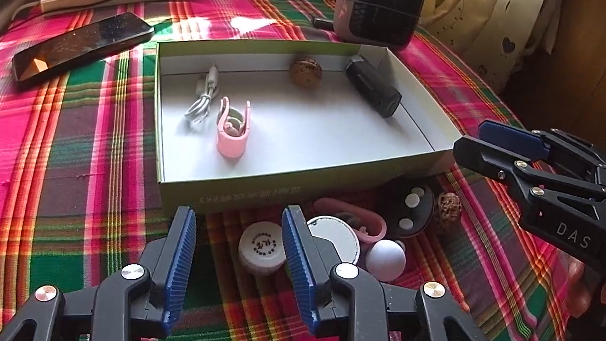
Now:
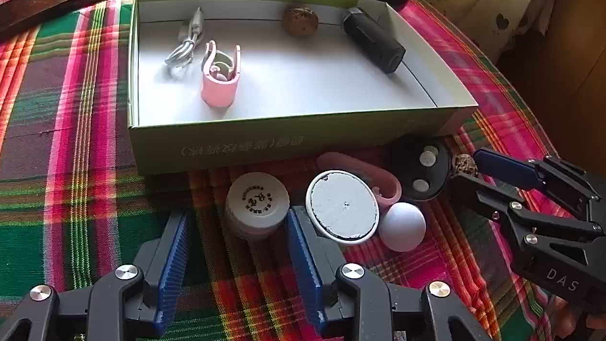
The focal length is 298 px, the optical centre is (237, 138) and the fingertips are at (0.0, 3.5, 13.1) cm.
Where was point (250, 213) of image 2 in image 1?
[257, 255]
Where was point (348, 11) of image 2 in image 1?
[350, 59]
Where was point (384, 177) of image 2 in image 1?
[371, 218]
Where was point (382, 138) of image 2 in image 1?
[374, 181]
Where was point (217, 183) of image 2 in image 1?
[229, 223]
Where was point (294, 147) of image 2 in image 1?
[294, 194]
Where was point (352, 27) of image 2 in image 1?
[353, 74]
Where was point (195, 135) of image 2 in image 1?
[211, 186]
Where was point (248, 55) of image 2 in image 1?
[257, 107]
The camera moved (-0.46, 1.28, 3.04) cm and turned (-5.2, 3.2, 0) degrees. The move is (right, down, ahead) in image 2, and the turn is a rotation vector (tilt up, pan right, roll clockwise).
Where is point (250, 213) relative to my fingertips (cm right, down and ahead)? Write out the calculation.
Match in image 1: (257, 255)
Lens distortion: too large to triangulate
Estimated depth: about 11.8 cm
Right of the camera = (x - centre x) * depth / focal length = (250 - 237) * 11.8 / 298 = 0.5 cm
Down from the camera = (y - centre y) * depth / focal length = (213 - 138) * 11.8 / 298 = 3.0 cm
Offset = (right, down, depth) - fingertips = (0.5, 3.0, 11.8) - (0.0, 3.5, 13.1) = (0.5, -0.5, -1.3) cm
Is that point where the fingertips would close? yes
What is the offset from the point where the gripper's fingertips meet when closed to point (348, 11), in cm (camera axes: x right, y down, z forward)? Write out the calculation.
Match in image 1: (350, 59)
Lens distortion: too large to triangulate
Estimated depth: about 24.1 cm
Right of the camera: about 10.1 cm
Down from the camera: about -11.6 cm
Offset = (right, down, depth) - fingertips = (10.1, -11.6, 24.1) - (0.0, 3.5, 13.1) = (10.1, -15.1, 11.0) cm
Is that point where the fingertips would close? no
